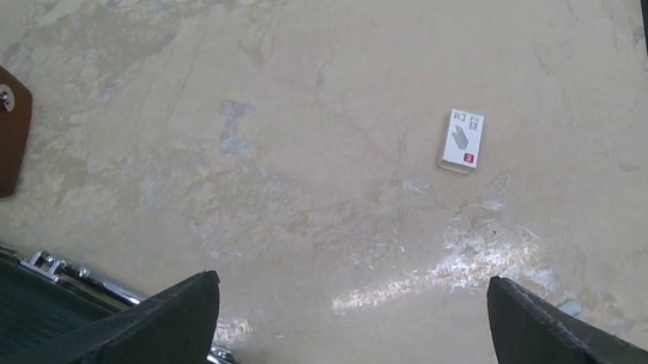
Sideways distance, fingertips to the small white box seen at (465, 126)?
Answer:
Right by 3.4 inches.
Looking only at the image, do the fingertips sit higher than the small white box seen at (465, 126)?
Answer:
No.
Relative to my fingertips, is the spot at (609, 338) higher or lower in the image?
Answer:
Lower.
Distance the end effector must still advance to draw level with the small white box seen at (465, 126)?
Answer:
Around 9.9 inches.
